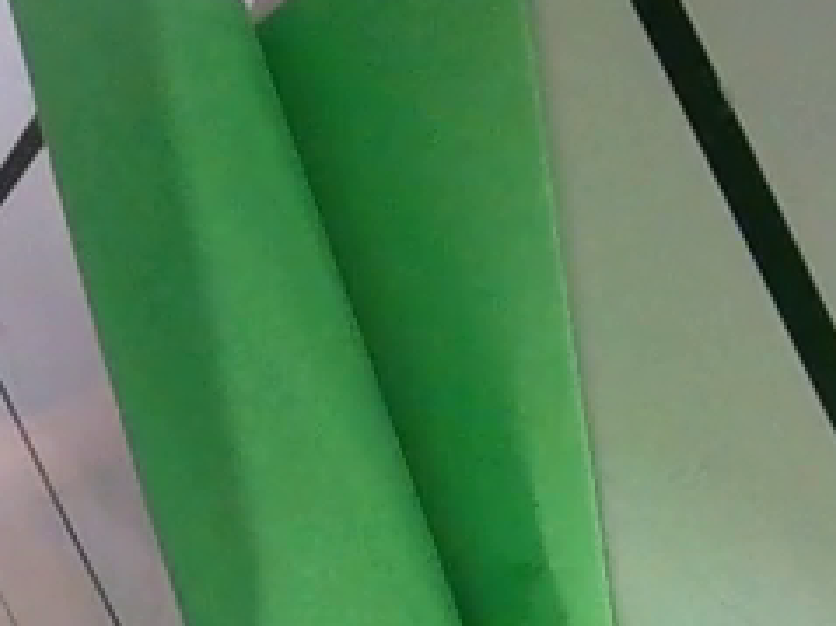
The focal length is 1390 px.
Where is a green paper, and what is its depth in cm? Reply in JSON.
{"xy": [313, 222], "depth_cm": 12.5}
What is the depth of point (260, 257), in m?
0.122
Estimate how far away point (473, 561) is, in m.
0.130
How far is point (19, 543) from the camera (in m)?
0.322
